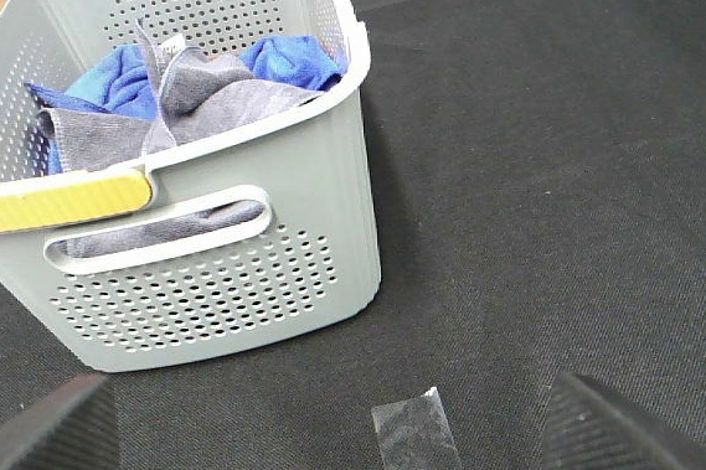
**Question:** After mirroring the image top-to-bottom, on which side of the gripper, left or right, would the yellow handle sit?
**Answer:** left

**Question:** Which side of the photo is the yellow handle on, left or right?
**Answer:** left

